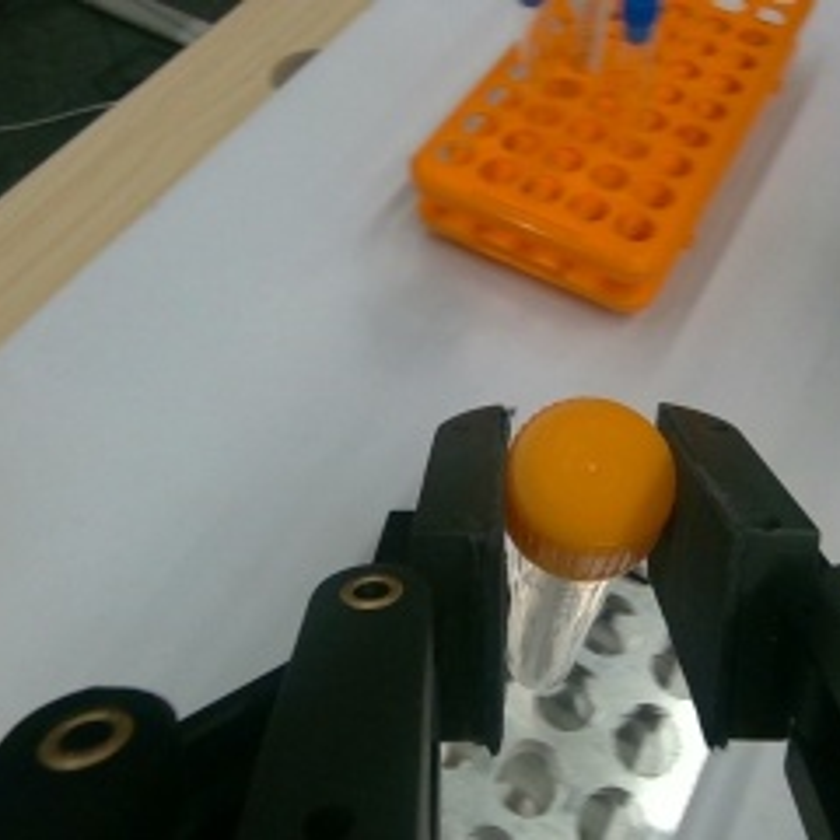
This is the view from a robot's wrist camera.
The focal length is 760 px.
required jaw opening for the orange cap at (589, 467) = 0.02 m
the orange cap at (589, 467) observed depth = 0.08 m
